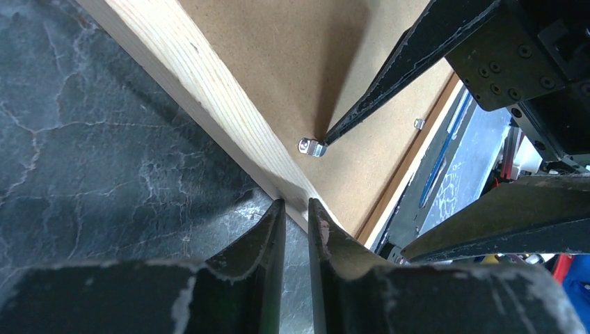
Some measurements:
Using depth, how far is point (235, 195) from point (126, 39) (meters)?
0.078 m.
Along the viewing direction, how far away is point (353, 151) (meters)?
0.189 m.
Which has more distance from the camera: point (53, 239) or point (458, 58)?
Point (458, 58).
which of point (77, 150) and point (289, 222) does the camera see from farther away
Point (289, 222).
